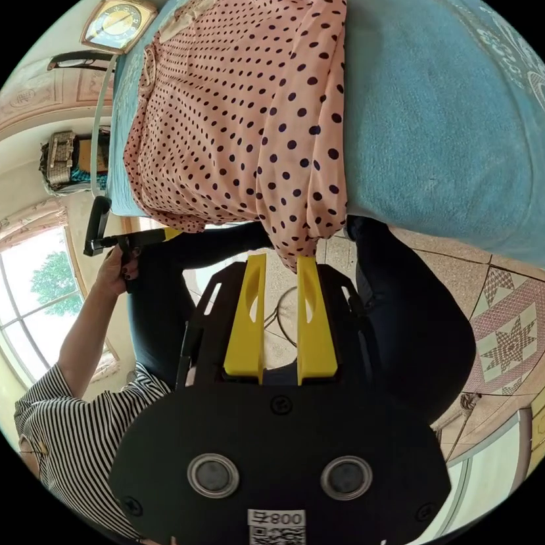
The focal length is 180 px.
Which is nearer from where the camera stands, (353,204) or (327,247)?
(353,204)

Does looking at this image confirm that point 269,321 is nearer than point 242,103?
No

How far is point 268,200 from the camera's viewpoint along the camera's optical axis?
0.121 meters

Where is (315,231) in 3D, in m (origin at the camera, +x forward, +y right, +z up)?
(0.118, 0.029, 0.028)

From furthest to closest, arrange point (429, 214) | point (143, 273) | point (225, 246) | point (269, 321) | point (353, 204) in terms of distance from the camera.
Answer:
point (269, 321)
point (225, 246)
point (143, 273)
point (353, 204)
point (429, 214)

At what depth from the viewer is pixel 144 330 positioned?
0.313m

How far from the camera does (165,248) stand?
0.368m

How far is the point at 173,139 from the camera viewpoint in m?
0.168

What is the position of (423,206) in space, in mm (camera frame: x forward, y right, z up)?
(73, 81, 35)

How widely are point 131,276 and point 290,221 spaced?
13.21 inches

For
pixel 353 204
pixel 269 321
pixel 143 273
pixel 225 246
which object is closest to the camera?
pixel 353 204

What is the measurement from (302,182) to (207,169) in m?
0.094

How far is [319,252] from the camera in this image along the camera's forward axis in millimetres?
597

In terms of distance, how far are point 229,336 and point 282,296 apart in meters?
0.698

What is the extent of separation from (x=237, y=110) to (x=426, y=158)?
134 millimetres

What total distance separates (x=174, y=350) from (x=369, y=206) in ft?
1.260

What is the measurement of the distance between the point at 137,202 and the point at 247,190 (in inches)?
11.16

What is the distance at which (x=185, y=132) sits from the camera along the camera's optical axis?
0.152m

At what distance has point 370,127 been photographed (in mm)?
67

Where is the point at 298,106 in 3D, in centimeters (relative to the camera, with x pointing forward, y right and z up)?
(7.7, 1.4, 9.3)

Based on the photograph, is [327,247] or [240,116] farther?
[327,247]

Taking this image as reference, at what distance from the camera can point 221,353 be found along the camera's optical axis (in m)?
0.066

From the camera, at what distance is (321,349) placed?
6.6 cm
